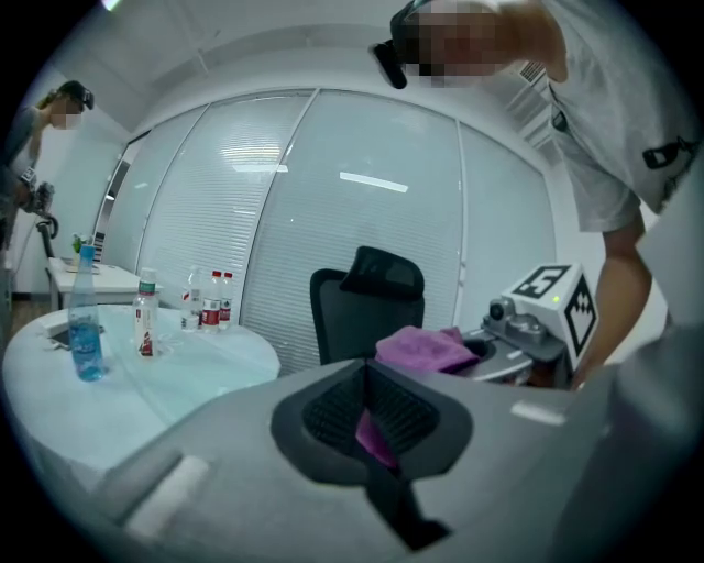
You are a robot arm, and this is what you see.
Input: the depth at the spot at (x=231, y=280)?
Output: About 59.1 cm.
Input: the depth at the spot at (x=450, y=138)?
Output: About 88.3 cm.
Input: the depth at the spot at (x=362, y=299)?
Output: About 60.6 cm.
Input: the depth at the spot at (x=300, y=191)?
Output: About 79.1 cm.
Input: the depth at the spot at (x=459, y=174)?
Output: About 86.7 cm.
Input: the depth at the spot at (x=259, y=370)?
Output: About 36.6 cm.
